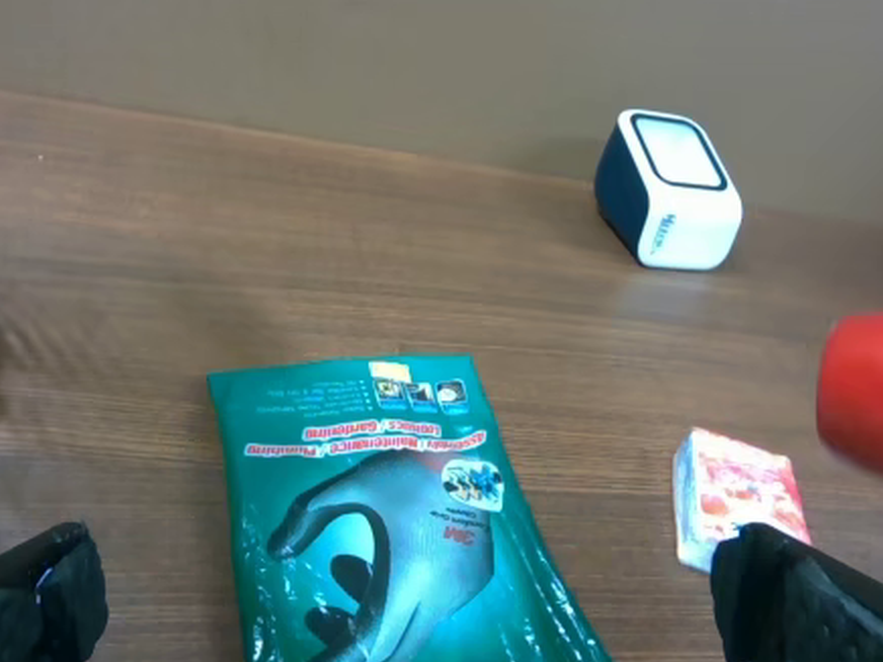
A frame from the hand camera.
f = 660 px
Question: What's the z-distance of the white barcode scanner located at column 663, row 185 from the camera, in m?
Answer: Approximately 0.509m

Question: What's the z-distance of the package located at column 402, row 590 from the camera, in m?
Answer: Approximately 0.246m

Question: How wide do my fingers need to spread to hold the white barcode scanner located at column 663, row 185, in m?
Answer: Approximately 0.119m

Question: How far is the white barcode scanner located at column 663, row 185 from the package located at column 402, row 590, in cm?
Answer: Approximately 38.9cm

